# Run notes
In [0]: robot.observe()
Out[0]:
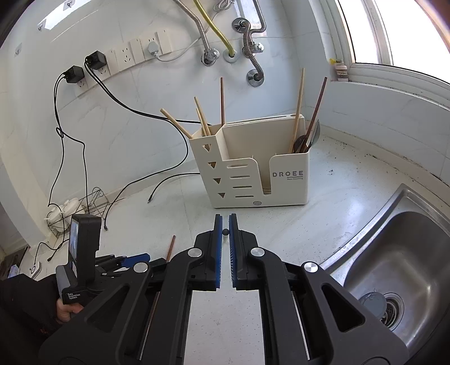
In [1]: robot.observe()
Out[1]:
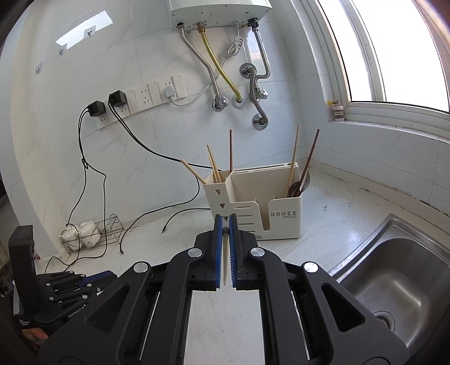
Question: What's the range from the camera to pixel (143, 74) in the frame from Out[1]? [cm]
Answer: 47.1 cm

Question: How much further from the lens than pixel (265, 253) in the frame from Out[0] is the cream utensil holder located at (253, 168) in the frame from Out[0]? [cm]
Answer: 22.8 cm

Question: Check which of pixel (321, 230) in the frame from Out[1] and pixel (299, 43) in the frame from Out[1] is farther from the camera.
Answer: pixel (299, 43) in the frame from Out[1]

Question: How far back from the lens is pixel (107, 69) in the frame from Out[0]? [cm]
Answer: 35.7 cm

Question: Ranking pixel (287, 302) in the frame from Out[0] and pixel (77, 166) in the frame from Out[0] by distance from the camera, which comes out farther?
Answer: pixel (77, 166) in the frame from Out[0]

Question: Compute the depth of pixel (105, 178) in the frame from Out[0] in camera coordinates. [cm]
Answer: 51.5 cm

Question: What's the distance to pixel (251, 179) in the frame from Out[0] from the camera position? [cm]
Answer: 31.8 cm

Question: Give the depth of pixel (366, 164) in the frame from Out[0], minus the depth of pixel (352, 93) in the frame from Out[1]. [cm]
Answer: -9.9 cm

